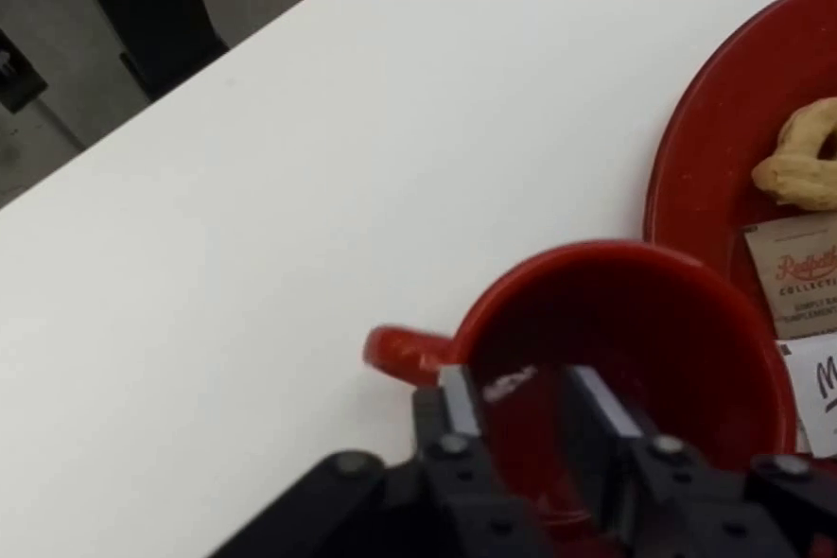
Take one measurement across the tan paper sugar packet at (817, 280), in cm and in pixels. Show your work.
Actual span: about 4.6 cm
Edge pixels: (797, 216), (833, 331)
Apparent span = sqrt((833 - 797)^2 + (331 - 216)^2) = 121 px
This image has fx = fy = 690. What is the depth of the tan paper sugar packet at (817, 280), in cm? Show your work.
Distance from the camera = focal length * actual span / apparent span = 690 * 4.6 / 121 = 26.2 cm
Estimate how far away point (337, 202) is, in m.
0.276
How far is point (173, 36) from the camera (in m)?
0.607
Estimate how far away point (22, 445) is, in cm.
25.8
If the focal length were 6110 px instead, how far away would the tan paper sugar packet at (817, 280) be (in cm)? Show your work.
Distance from the camera = focal length * actual span / apparent span = 6110 * 4.6 / 121 = 232.3 cm
